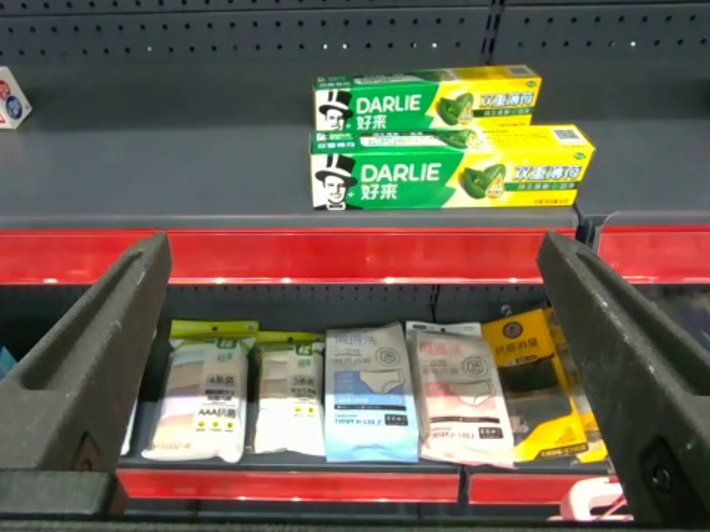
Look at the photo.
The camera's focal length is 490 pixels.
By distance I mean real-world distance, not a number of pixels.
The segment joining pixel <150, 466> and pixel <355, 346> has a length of 327 millimetres.
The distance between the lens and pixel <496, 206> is 345 millimetres.
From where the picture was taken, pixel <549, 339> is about 770 millimetres away.
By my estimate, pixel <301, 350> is 740 millimetres from the camera.
